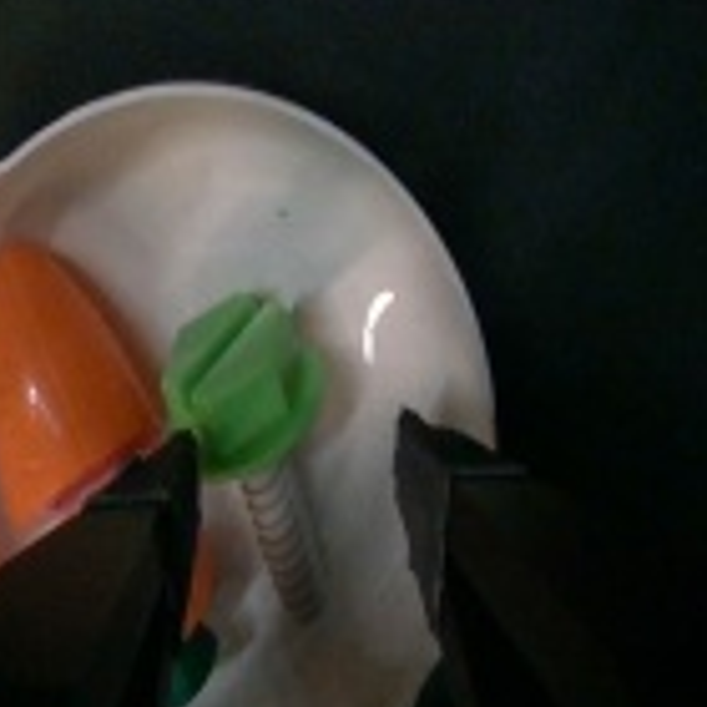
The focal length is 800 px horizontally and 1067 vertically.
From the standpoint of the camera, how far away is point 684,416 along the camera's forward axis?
186 millimetres

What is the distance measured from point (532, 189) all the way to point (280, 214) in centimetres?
5.3

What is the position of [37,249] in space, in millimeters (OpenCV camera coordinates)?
(-61, -15, 147)

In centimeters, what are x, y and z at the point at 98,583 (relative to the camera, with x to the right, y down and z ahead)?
(-3.1, 2.1, 9.3)

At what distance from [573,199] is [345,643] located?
0.09m

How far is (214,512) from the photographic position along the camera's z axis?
0.565ft

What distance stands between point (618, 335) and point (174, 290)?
96 millimetres

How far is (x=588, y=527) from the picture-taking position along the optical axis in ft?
0.34

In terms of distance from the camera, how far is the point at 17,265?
0.472 feet

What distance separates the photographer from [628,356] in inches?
7.12

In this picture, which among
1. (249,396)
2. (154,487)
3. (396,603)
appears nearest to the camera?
(154,487)

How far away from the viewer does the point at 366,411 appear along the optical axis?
16.8cm

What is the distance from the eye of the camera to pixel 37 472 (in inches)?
5.70

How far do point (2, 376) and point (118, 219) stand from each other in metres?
0.03

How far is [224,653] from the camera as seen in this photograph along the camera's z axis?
7.08 inches

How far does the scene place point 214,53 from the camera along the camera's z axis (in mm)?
155

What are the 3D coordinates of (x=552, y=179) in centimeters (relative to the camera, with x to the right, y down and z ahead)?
(4.0, -2.7, 16.9)

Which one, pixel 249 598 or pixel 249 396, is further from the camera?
pixel 249 598

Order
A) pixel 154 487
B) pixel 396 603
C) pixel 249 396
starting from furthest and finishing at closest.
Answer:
pixel 396 603
pixel 249 396
pixel 154 487

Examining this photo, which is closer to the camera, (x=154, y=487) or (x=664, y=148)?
(x=154, y=487)

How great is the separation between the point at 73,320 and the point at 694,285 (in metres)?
0.13

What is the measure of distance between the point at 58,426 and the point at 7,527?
0.03 metres

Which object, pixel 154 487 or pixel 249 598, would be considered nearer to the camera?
pixel 154 487
